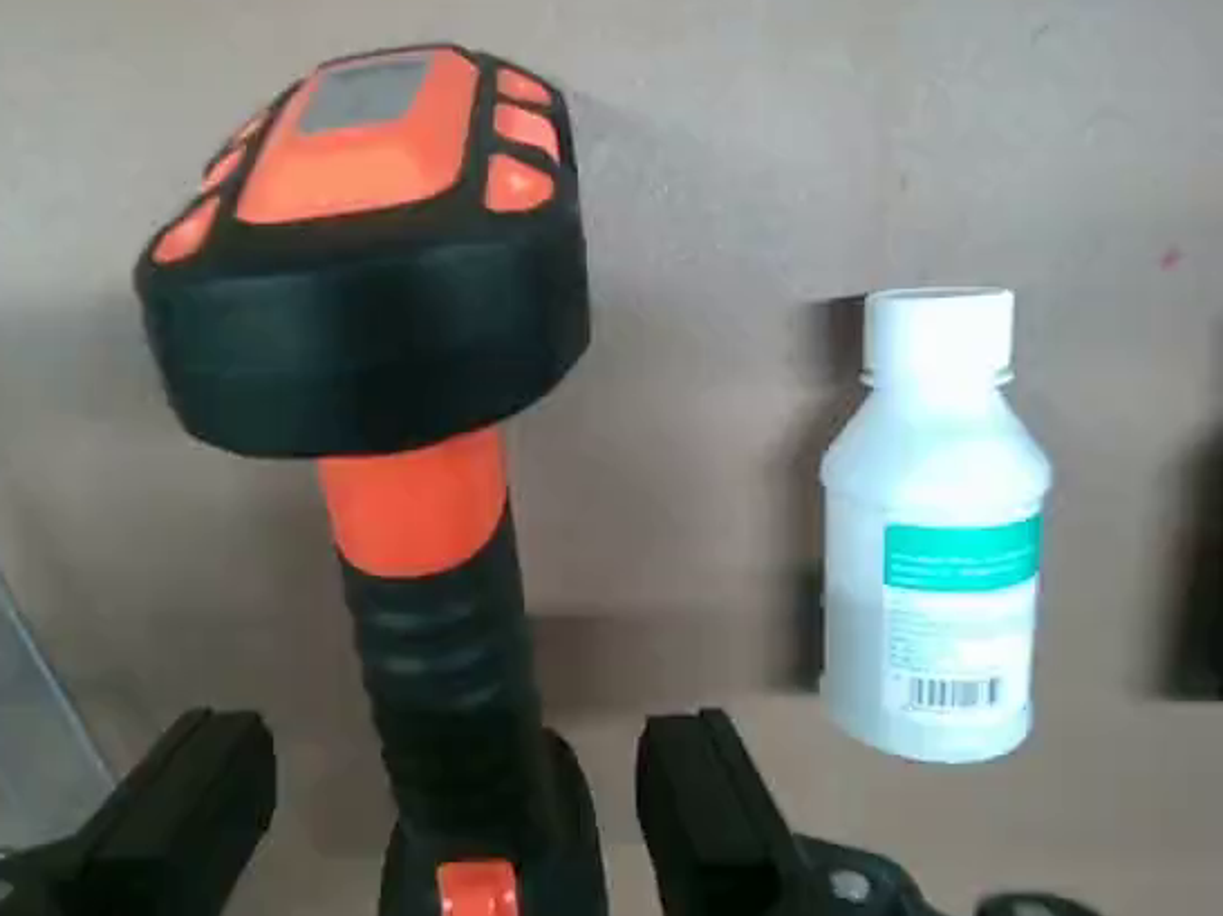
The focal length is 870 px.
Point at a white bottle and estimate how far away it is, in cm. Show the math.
Pixel: (935, 585)
Edges: (936, 290), (936, 760)
Size in the image = 760 - 290 = 470 px
True size: about 10.0 cm
Depth = focal length * true size / size in the image = 870 * 10.0 / 470 = 18.5 cm
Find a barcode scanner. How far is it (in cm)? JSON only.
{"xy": [433, 496], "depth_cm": 13.3}
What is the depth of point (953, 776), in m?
0.23
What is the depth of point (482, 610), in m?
0.14
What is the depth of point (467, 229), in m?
0.11
